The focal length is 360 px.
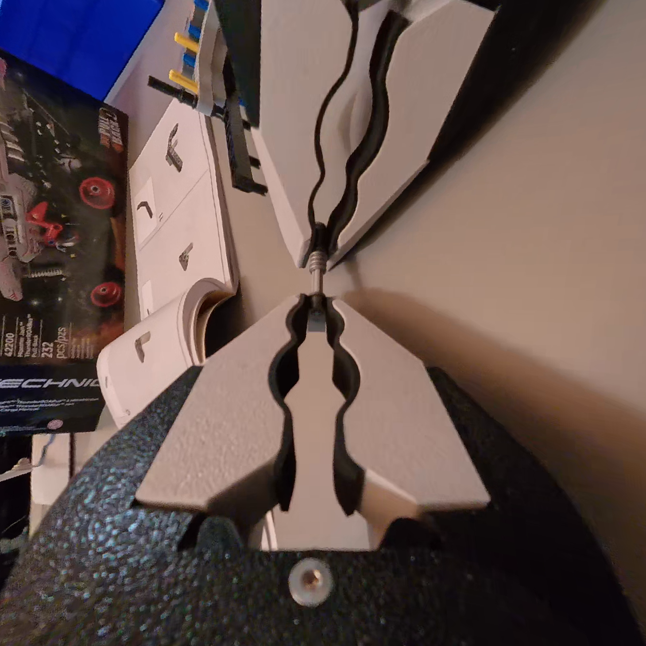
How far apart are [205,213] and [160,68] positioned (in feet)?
0.617

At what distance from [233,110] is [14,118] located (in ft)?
0.739

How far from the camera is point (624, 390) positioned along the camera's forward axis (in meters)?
0.099

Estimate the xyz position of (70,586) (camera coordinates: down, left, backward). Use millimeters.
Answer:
(39, 37, -50)

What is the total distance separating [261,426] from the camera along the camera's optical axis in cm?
7.7

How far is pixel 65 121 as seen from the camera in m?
0.324

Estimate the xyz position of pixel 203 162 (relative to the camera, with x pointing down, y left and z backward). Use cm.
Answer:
(-11.3, 8.6, -25.6)

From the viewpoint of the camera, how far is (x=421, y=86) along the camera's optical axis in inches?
4.47

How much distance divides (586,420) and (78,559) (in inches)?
4.91

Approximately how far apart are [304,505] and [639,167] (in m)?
0.174

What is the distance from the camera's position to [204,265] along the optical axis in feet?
0.789

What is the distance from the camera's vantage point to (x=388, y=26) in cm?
10.8

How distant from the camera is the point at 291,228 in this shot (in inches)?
5.77

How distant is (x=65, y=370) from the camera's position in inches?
11.39

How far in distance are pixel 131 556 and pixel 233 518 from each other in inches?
0.69

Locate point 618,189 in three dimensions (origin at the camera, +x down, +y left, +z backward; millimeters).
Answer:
(-38, -84, -106)

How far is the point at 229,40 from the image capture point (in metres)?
0.100
